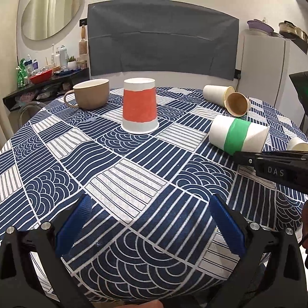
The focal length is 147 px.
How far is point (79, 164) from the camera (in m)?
0.194
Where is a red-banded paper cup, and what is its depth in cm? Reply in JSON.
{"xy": [140, 109], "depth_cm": 23.8}
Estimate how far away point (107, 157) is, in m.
0.209
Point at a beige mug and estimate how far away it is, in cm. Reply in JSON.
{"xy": [91, 96], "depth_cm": 31.7}
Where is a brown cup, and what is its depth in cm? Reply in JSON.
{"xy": [237, 104], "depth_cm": 35.8}
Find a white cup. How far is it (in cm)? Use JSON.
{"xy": [217, 93], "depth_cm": 38.1}
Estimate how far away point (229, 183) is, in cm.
17.4
